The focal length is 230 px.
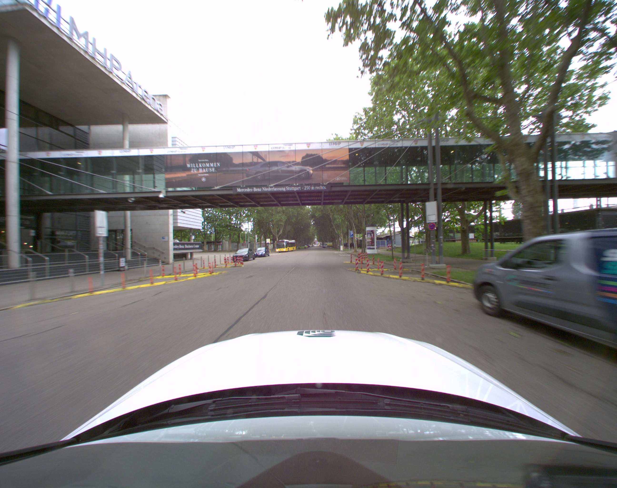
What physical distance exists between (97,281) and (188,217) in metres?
17.7

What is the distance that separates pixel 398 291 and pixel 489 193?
1416 cm

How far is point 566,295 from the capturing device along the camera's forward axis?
3458 mm

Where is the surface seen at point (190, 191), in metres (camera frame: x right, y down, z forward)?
(-7.30, -3.01, 13.72)

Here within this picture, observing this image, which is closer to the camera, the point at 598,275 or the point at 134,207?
the point at 598,275

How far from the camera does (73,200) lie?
15579 mm

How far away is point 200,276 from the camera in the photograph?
12643mm

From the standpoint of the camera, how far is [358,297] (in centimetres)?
667

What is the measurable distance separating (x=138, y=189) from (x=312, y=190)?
37.3 feet

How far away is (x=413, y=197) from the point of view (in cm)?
1713

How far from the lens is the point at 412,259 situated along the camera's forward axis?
2065 centimetres

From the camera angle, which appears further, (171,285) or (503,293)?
(171,285)

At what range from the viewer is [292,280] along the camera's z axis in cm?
998

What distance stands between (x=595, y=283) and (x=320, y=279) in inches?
317

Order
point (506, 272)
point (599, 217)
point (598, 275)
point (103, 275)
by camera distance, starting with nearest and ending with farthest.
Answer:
point (598, 275) → point (506, 272) → point (103, 275) → point (599, 217)

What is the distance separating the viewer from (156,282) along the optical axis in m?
11.7

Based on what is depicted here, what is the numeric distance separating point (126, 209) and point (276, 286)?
60.9 ft

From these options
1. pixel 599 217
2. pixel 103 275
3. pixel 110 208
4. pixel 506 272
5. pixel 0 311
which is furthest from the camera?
pixel 599 217

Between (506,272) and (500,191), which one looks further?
(500,191)

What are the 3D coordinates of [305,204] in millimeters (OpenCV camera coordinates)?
(-594, -3142, 19165)

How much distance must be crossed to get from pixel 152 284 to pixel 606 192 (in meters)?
30.7

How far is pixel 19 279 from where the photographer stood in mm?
12332

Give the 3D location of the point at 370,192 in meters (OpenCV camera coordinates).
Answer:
(3.99, -3.43, 15.93)
